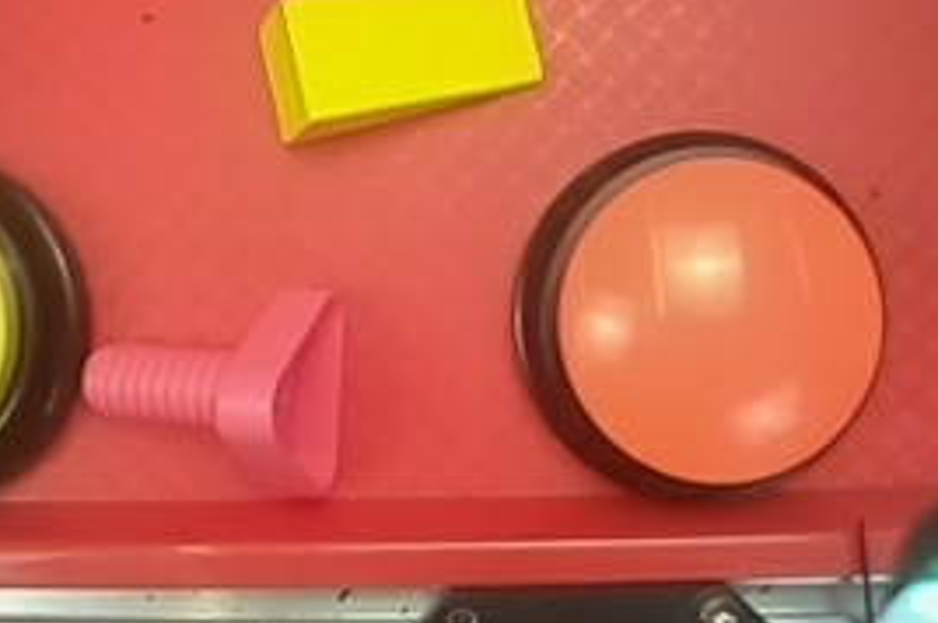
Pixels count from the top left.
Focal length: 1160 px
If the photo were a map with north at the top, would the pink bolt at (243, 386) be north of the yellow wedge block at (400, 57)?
No

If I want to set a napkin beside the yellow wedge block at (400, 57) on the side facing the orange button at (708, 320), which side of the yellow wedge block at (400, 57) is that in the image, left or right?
Right

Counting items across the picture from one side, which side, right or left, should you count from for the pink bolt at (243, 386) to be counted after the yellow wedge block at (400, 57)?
Right

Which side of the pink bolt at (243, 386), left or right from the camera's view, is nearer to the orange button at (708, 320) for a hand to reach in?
Right

